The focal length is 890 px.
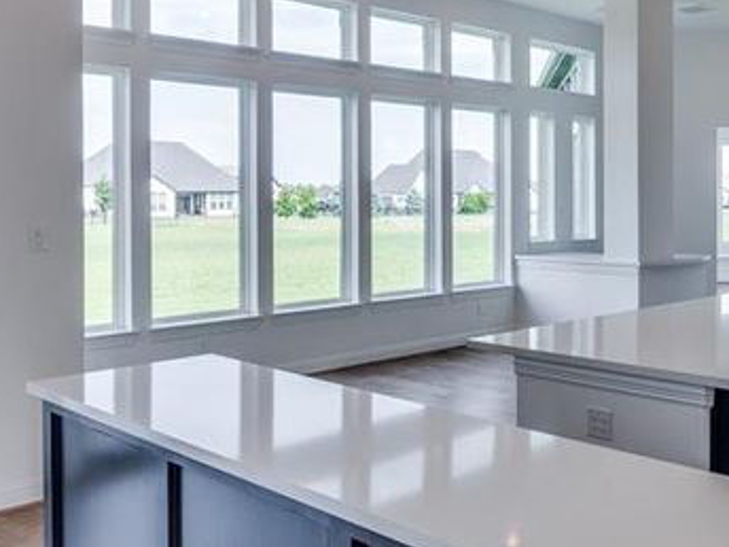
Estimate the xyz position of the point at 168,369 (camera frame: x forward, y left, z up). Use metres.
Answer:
(3.18, 0.60, -0.30)

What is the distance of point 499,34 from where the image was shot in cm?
863

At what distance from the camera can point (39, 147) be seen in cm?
453

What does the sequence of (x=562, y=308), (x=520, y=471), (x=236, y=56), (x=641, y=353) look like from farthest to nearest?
(x=562, y=308) → (x=236, y=56) → (x=641, y=353) → (x=520, y=471)

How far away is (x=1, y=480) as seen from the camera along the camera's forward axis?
4.58 m

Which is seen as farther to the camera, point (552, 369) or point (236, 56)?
point (236, 56)

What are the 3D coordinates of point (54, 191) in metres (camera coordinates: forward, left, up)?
(4.59, 1.39, 0.41)

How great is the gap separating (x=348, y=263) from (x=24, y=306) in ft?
11.6

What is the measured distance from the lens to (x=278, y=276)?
742 centimetres

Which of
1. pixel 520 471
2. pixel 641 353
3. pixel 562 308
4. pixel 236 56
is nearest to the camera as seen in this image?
pixel 520 471

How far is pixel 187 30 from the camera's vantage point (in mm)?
6821

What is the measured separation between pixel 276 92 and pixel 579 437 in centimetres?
474

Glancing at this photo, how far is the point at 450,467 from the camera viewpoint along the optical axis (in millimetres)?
1980

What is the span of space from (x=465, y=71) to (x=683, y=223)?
10.7 feet

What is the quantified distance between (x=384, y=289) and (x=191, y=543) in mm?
5672

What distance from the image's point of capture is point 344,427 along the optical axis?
2367mm

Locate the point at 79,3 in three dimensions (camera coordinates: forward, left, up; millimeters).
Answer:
(4546, 1301, 1304)

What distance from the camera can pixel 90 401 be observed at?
2784 mm

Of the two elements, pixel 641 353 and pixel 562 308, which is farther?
pixel 562 308

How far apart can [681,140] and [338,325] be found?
15.1 ft

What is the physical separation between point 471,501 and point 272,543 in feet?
1.85

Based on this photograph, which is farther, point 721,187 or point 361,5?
point 721,187

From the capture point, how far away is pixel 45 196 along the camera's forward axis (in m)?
4.57
